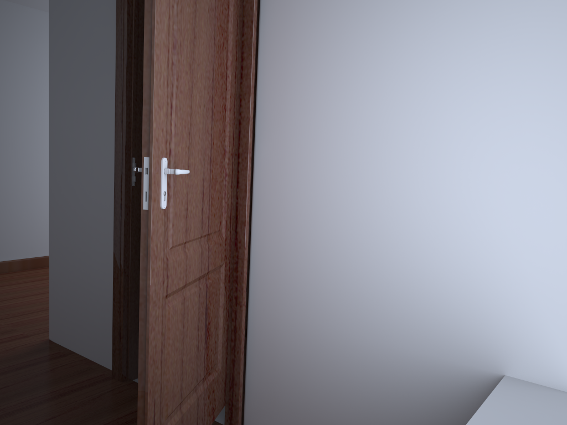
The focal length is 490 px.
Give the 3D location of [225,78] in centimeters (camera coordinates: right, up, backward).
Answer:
(-21, 48, -177)

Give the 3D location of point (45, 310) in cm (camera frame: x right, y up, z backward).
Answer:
(-171, -71, -352)

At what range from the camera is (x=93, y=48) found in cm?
254

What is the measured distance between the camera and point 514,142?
1349 mm

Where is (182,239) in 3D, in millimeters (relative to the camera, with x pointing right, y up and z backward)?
(-306, -83, -1488)

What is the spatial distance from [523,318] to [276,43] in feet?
4.08

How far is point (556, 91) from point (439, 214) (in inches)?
17.7

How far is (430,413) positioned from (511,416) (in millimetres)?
413

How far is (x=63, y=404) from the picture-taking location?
7.25 feet

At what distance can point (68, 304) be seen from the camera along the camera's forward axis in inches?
111

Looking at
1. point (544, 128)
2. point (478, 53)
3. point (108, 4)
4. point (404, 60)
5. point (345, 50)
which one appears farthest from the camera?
point (108, 4)

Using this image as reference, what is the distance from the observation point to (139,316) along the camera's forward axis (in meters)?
1.32

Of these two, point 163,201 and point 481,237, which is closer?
point 163,201

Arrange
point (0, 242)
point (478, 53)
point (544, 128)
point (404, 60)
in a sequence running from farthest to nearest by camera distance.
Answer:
point (0, 242) > point (404, 60) > point (478, 53) > point (544, 128)

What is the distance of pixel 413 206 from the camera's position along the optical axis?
1.53 meters

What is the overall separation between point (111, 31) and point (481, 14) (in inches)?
70.8

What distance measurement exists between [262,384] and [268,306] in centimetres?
32

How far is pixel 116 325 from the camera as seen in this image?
245 centimetres

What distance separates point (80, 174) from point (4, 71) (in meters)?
2.49

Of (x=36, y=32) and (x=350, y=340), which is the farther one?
(x=36, y=32)

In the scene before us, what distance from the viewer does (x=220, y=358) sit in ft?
6.28

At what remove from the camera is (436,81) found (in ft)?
4.83

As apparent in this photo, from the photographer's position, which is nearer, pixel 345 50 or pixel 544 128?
pixel 544 128
